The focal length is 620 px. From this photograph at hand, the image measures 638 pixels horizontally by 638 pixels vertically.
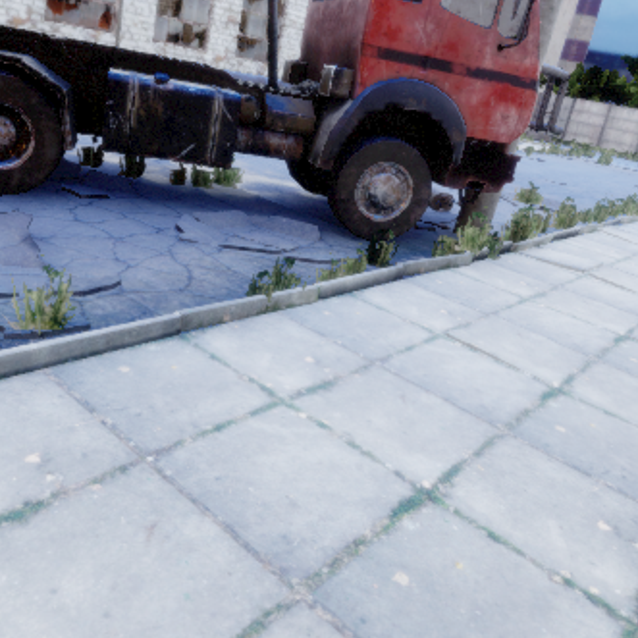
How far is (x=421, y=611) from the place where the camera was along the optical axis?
254 cm

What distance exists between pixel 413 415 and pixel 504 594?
1.36 metres

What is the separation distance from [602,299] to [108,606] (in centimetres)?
673

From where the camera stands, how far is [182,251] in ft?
19.6

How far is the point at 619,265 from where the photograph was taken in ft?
31.2

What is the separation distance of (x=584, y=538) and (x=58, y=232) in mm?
4962

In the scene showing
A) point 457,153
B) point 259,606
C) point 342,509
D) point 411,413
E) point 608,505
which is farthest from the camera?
point 457,153

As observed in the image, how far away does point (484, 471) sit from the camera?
3549 millimetres

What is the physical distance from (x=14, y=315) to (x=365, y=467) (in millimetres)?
2462

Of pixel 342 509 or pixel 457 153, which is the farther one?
pixel 457 153

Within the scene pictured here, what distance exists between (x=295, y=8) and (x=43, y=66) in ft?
83.2

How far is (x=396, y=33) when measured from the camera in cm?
661

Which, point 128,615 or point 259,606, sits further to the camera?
point 259,606

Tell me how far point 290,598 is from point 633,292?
7107 mm

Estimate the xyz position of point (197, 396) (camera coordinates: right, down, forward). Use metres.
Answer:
(-0.72, 0.43, 3.62)

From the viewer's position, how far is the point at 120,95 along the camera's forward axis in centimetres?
600

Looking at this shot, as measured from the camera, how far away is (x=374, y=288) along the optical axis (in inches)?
241

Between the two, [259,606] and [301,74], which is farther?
[301,74]

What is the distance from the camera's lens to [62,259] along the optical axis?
16.9ft

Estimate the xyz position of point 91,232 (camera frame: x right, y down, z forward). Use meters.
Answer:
(-2.26, -0.88, 5.95)

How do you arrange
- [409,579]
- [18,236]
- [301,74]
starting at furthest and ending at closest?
[301,74], [18,236], [409,579]

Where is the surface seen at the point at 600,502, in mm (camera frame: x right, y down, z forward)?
(1515, 971, 3517)

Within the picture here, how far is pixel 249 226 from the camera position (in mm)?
7331
